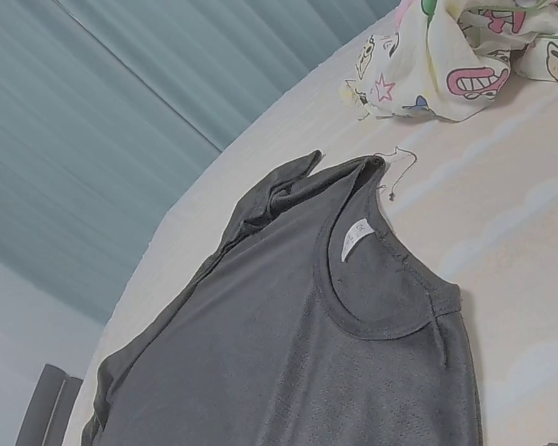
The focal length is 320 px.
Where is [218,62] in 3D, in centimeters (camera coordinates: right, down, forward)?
(-31.0, -75.3, 155.0)

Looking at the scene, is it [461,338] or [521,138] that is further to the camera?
[521,138]

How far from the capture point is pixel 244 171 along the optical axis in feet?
2.348

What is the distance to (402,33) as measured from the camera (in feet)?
0.782

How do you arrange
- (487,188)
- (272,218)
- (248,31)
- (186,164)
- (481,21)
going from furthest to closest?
(186,164) > (248,31) > (272,218) > (481,21) > (487,188)

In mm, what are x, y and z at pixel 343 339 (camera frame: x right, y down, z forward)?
(34, 64, 170)

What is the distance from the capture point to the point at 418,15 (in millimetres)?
217

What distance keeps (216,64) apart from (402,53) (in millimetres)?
1498

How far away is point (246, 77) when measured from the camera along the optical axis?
5.194 feet

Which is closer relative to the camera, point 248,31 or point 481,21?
point 481,21

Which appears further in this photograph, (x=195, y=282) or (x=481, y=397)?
(x=195, y=282)

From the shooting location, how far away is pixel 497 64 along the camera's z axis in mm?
196

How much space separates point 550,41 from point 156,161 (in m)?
1.842

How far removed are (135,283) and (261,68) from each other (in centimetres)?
110.9

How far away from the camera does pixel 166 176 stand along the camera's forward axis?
6.030 feet

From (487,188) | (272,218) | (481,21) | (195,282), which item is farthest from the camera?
(195,282)

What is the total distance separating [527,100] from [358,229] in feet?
0.540

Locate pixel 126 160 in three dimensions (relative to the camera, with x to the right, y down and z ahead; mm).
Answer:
(-828, -347, 1795)

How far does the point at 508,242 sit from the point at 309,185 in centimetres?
22.5

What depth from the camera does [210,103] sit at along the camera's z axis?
1.647 meters

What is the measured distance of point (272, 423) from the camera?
0.548ft

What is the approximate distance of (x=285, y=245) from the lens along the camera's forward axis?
0.312 m

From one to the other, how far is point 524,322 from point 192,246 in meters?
0.592
